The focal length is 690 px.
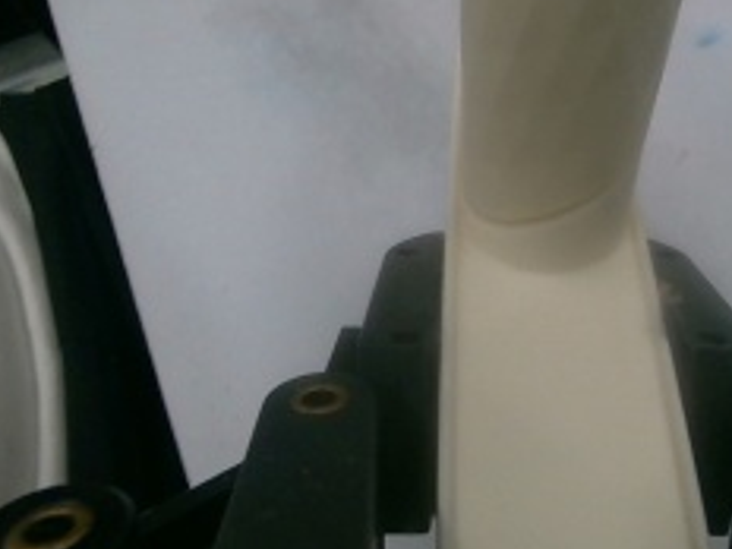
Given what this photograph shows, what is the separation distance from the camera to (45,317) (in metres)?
0.289

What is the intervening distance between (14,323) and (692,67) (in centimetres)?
27.5

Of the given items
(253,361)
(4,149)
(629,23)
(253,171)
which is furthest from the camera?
(4,149)

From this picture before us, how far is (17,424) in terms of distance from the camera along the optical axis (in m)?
0.265

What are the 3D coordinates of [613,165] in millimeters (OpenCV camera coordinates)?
(32, -14, 84)

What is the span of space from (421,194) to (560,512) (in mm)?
172

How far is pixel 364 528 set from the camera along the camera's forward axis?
5.6 centimetres

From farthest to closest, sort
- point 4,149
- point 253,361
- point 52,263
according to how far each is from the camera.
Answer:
point 4,149 → point 52,263 → point 253,361

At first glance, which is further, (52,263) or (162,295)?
(52,263)

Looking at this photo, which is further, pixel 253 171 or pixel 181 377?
pixel 253 171

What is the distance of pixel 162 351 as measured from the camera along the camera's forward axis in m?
0.223

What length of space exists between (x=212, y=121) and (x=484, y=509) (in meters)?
0.229

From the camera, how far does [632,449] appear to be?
0.238 feet

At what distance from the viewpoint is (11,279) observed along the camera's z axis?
0.298 m

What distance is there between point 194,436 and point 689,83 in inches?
8.08

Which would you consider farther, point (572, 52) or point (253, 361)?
point (253, 361)

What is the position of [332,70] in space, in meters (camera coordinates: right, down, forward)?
(-0.012, -0.080, 0.275)

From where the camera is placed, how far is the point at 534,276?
9.0 centimetres

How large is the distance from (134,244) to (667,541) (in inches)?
8.47

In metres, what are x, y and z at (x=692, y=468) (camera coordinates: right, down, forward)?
(0.035, 0.021, 0.070)

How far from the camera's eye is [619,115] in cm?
7.8

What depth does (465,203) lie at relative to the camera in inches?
3.92

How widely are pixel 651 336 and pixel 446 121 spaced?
0.589ft
